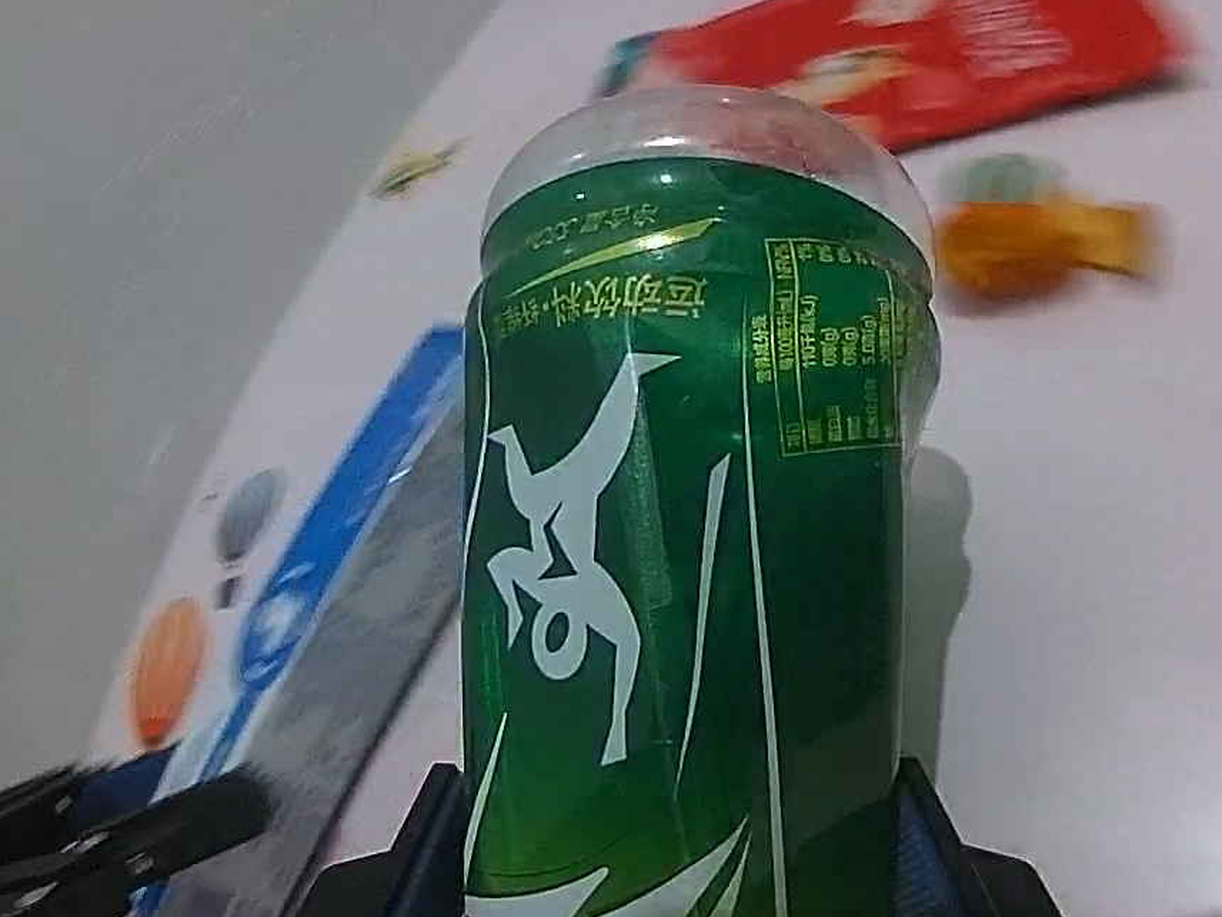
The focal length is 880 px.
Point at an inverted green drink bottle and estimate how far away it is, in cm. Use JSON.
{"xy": [684, 660], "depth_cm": 8.9}
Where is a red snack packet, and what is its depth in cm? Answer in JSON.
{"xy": [927, 24], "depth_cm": 24.8}
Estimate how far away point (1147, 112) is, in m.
0.188
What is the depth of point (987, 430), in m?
0.175
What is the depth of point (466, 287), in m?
0.304
